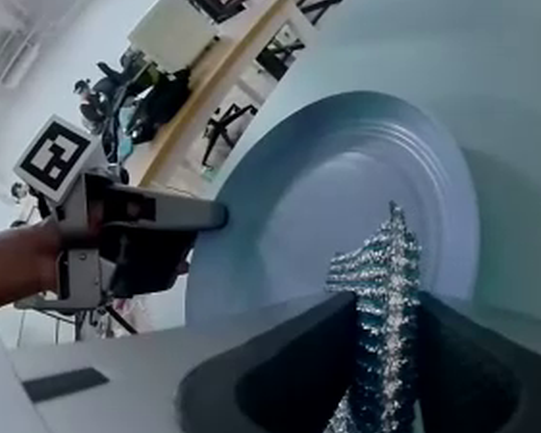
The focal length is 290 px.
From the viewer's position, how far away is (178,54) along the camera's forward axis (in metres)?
1.07

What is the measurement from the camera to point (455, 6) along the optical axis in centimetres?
20.3

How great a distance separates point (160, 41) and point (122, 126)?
35.0 cm

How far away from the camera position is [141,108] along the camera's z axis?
965 millimetres

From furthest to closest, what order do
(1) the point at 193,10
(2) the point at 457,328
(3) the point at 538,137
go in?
1. (1) the point at 193,10
2. (3) the point at 538,137
3. (2) the point at 457,328

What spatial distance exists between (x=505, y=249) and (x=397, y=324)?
8.4cm

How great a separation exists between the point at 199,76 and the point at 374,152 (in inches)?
35.23

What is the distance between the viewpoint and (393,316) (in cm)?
8.9

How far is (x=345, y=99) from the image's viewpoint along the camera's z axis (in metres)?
0.22

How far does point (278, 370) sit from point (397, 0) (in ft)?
1.33

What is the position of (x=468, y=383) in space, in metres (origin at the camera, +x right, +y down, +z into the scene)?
(0.048, 0.048, 0.063)

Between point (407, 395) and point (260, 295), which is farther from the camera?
point (260, 295)

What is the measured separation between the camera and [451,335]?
0.07 meters

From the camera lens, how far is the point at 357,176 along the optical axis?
0.706 feet

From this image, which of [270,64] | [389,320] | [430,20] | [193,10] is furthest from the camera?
[270,64]

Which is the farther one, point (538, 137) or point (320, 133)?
point (320, 133)

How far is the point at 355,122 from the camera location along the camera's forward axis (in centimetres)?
22.5

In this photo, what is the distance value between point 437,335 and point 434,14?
0.31 metres

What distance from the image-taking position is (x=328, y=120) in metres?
0.24

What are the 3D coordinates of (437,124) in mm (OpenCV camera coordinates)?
(92, -51, 138)

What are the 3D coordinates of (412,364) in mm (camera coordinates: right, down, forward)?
(43, 51, 86)

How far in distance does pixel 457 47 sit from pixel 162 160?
2.622 feet

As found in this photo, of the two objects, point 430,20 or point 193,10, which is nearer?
point 430,20
